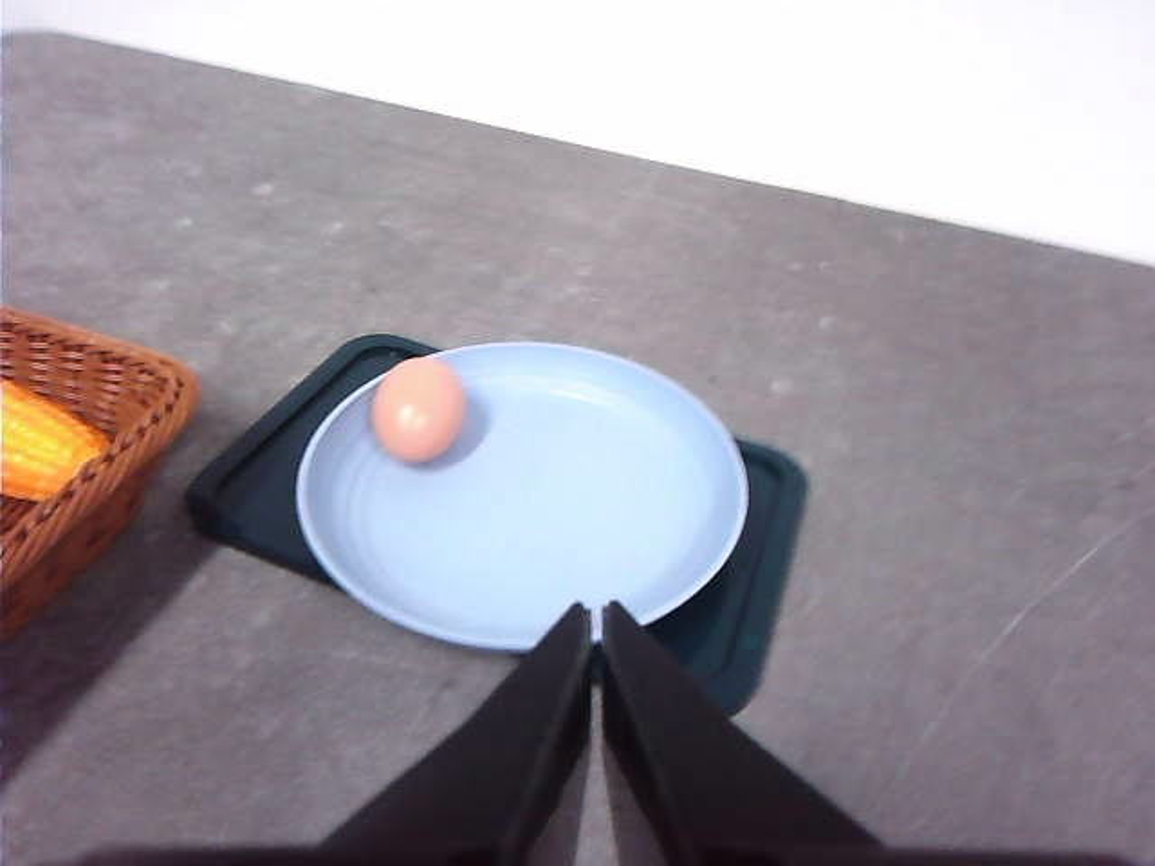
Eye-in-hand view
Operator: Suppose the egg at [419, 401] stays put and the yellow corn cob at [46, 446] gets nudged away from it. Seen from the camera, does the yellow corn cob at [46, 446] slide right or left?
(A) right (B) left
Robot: (B) left
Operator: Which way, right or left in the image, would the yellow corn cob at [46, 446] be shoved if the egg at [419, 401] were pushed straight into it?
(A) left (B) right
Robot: (A) left
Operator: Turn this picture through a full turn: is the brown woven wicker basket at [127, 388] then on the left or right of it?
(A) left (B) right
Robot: (A) left
